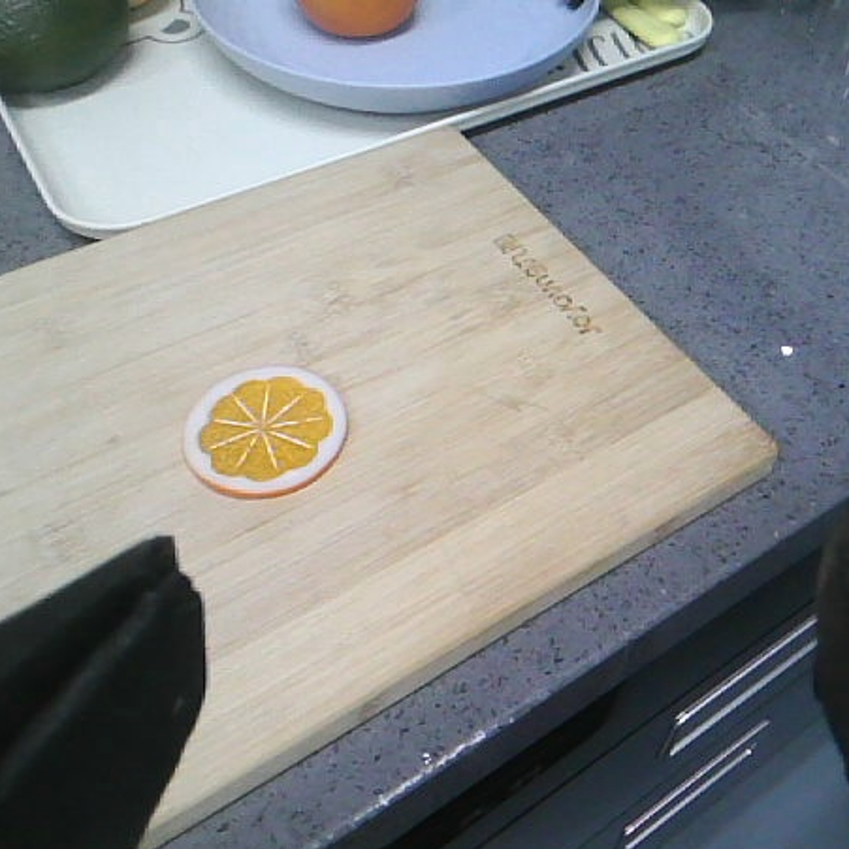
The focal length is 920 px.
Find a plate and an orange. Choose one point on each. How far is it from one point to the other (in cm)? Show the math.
Plate: pixel (464, 51), depth ≈ 52.5 cm
Orange: pixel (266, 428), depth ≈ 33.6 cm
Offset across the image ≈ 21.7 cm
Depth offset = 52.5 - 33.6 = 18.9 cm
Total distance = √(offset across the image² + depth offset²) = √(21.7² + 18.9²) = 28.8 cm
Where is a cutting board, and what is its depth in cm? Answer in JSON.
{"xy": [535, 433], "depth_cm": 34.5}
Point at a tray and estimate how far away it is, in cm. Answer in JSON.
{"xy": [176, 130], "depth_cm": 47.0}
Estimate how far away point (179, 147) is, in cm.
46.1
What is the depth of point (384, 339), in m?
0.371
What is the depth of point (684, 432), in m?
0.348
